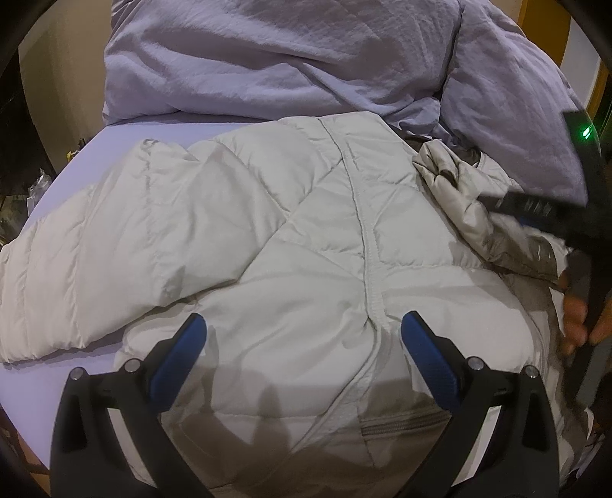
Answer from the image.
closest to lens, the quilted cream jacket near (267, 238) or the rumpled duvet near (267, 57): The quilted cream jacket
